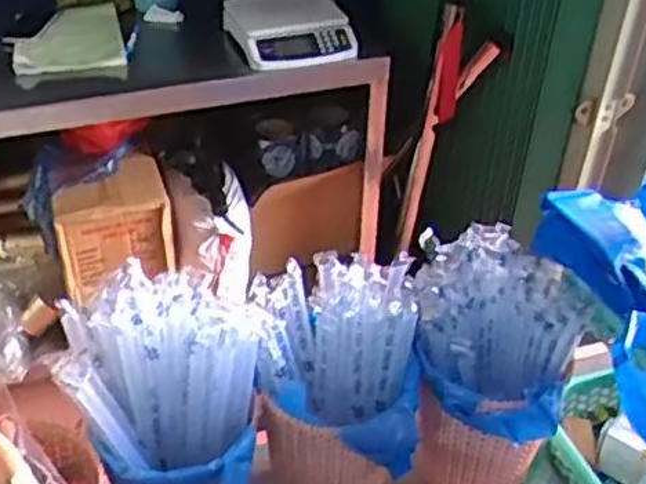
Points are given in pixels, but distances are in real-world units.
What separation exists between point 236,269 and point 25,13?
69.7cm

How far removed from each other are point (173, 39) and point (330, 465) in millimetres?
1289

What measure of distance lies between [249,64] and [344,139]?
16.09 inches

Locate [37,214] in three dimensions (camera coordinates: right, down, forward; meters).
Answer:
(-0.613, -0.059, 1.790)

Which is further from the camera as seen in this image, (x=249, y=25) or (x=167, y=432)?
(x=249, y=25)

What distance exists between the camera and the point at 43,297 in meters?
1.859

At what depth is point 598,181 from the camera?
6.477 feet

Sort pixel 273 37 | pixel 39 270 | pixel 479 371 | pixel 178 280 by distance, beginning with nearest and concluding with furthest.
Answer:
pixel 178 280 < pixel 479 371 < pixel 273 37 < pixel 39 270

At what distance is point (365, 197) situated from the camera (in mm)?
2033

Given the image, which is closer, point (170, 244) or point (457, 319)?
point (457, 319)

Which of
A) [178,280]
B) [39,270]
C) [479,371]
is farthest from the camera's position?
[39,270]

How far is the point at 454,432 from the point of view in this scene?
2.519ft

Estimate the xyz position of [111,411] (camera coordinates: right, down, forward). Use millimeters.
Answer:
(-166, 133, 650)

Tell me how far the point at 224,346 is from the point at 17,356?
4.451 feet

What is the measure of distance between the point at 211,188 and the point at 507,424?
1.255 metres

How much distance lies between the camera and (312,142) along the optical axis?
2020 millimetres

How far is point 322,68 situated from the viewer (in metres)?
1.704

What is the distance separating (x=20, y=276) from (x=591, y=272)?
1.435 metres

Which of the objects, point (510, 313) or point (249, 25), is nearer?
point (510, 313)

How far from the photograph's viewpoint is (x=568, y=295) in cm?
71.7

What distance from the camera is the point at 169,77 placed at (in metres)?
1.795

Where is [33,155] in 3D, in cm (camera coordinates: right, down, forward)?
(-66.6, -20.0, 192.0)

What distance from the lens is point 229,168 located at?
1.868 metres
